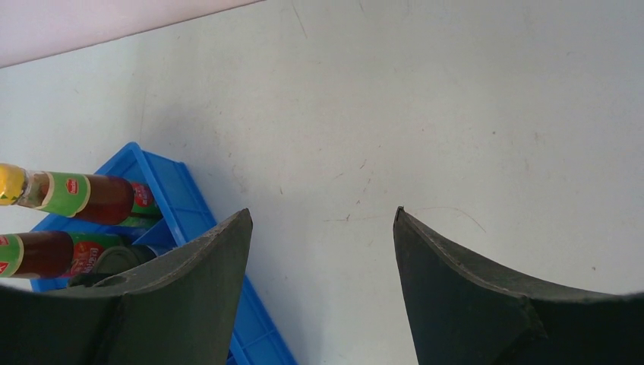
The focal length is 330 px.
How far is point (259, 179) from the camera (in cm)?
40.7
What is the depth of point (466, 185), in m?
0.335
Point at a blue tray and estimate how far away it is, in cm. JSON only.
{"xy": [258, 346], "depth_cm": 32.0}
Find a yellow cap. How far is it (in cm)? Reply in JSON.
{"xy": [12, 174], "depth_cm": 25.5}
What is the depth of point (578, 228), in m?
0.300
